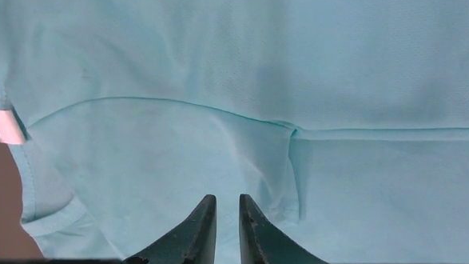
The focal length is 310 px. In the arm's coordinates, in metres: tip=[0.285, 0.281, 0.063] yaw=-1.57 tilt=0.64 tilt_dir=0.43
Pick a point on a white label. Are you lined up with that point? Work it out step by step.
White label: at (7, 127)
Where the gripper would land, going straight down: (249, 171)
Gap right in the picture ~ -0.176 m
Gap up in the picture ~ 0.018 m
Picture right, in the arm's axes = (cos(yaw), sin(yaw)) = (cos(-1.57), sin(-1.57)) = (0.001, -1.000)
Picture up, in the arm's axes = (-sin(yaw), cos(yaw)) = (1.000, 0.001)
Move = gap right * picture right + gap up * picture up = -0.176 * (0.001, -1.000) + 0.018 * (1.000, 0.001) = (0.018, 0.176) m
Goal = tip + move = (0.285, 0.281) + (0.018, 0.176) = (0.303, 0.457) m
Length of the move = sqrt(0.018**2 + 0.176**2) = 0.177 m
Lined up (within 0.02 m)? 0.177 >= 0.02, so no
